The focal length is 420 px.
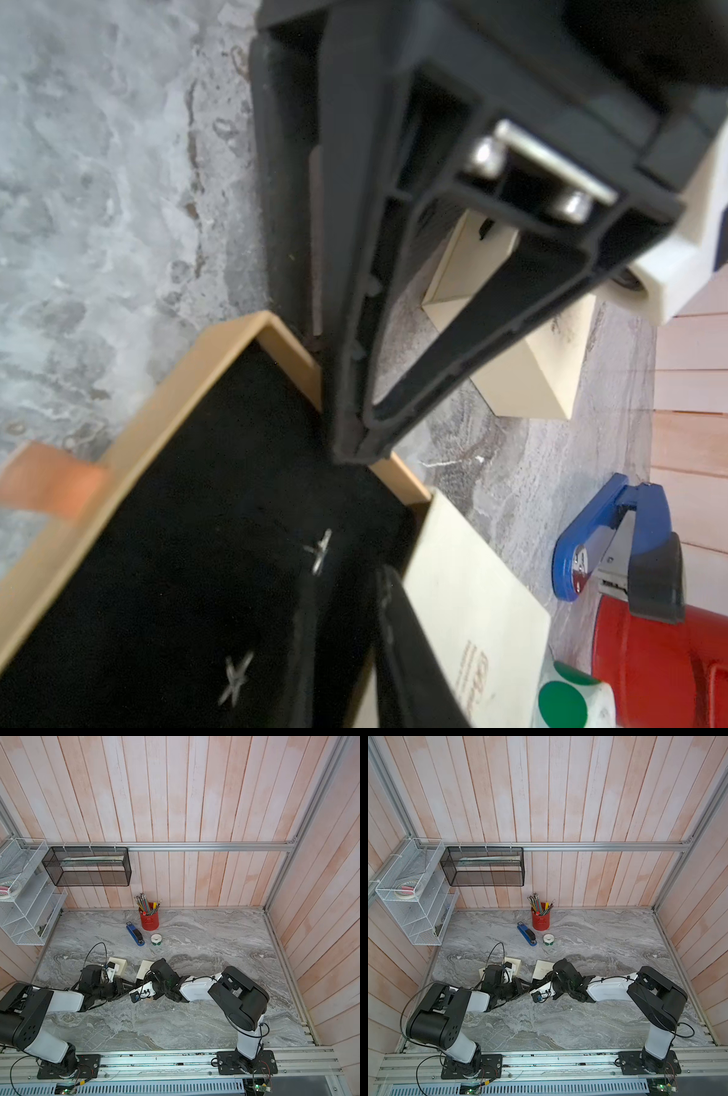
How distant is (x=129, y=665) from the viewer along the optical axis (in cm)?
8.2

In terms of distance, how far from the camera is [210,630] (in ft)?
0.302

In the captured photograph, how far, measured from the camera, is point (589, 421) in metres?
0.320

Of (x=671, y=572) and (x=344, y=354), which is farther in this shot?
(x=671, y=572)

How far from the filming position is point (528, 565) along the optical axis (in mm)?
237

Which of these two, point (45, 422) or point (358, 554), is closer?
point (45, 422)

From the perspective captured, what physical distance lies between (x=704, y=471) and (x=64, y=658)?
581mm

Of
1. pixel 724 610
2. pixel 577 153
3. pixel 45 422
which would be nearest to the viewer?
pixel 577 153

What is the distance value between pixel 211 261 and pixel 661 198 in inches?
3.87

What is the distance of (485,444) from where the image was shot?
0.206m

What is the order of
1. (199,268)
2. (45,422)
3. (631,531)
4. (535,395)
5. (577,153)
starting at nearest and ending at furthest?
(577,153) < (45,422) < (199,268) < (535,395) < (631,531)

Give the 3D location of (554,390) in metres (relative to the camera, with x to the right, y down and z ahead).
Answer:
(0.080, 0.010, 0.178)

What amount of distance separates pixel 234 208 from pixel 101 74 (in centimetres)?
3.8

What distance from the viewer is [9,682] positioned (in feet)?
0.230

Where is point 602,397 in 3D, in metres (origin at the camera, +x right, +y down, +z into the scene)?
(0.195, 0.025, 0.348)

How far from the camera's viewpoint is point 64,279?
84mm

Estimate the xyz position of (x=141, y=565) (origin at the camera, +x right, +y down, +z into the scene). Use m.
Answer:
(-0.046, 0.039, 0.084)

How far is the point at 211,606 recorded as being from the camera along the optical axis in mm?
93

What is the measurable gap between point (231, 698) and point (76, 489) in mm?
57

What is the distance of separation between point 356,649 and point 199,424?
70 mm

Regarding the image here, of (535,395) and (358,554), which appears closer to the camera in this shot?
(358,554)

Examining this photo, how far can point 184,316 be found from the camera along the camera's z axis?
4.03 inches

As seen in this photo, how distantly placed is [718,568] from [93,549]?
0.562 m
